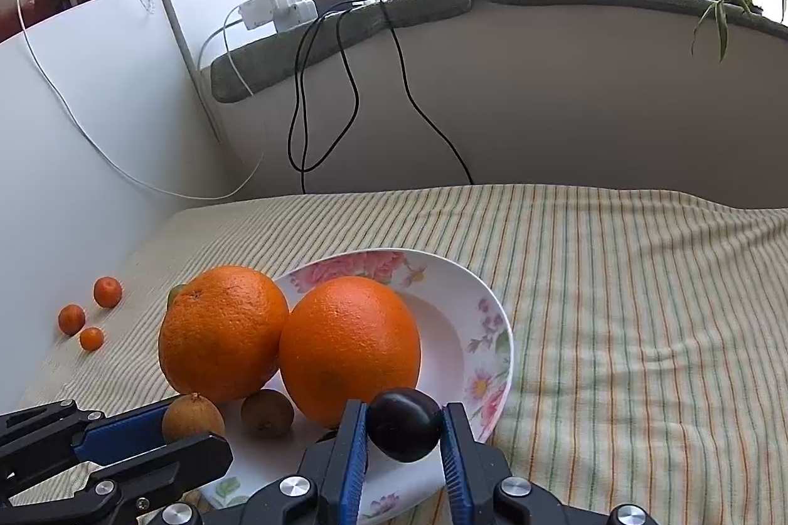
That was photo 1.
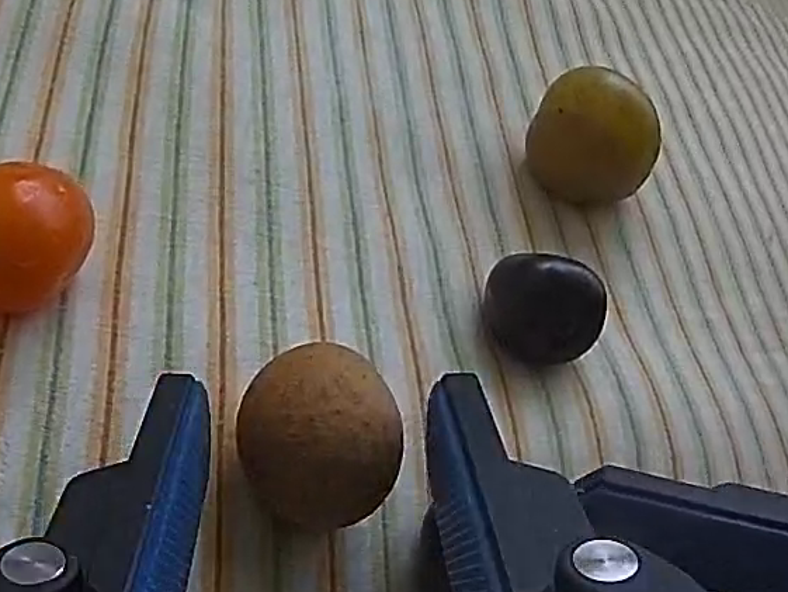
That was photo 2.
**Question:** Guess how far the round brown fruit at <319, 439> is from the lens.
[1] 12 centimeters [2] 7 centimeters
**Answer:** [1] 12 centimeters

